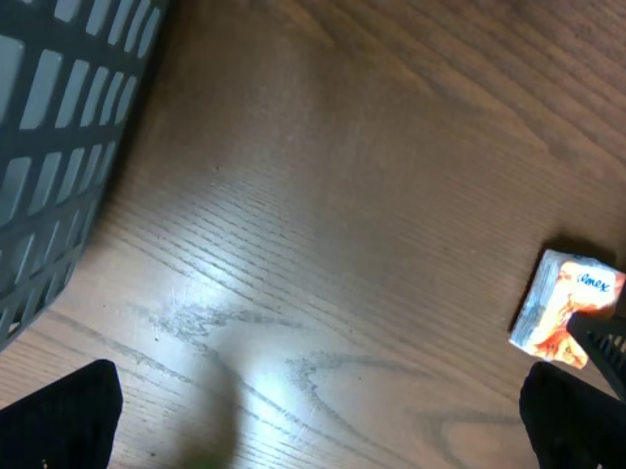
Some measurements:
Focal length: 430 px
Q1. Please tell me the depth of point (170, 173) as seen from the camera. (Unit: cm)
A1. 28.5

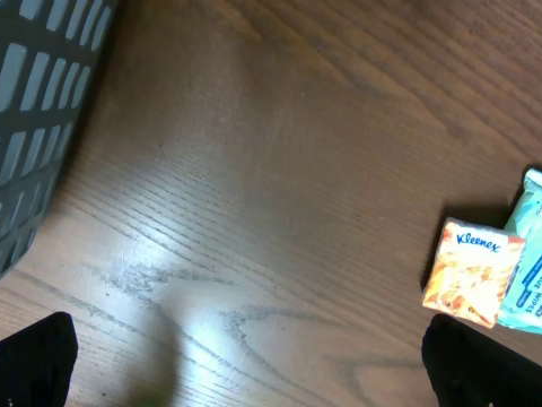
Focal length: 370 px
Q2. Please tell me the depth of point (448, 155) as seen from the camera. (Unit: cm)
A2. 30.4

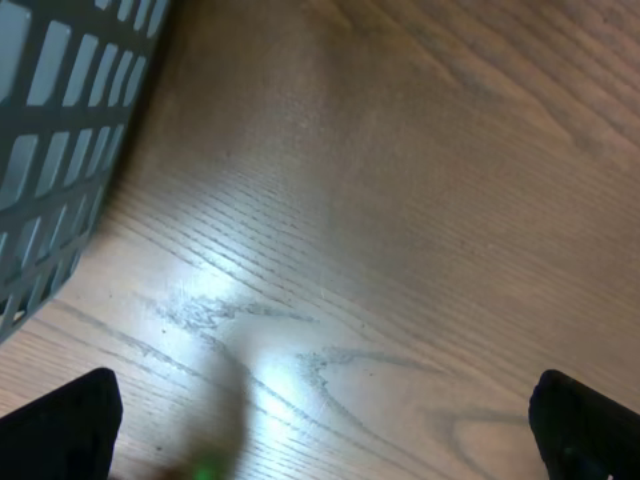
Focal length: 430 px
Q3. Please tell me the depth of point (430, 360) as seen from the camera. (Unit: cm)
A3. 32.0

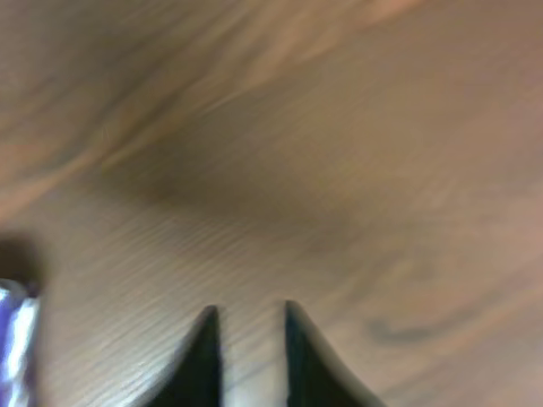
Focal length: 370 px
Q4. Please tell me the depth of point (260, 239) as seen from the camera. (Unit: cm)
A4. 25.1

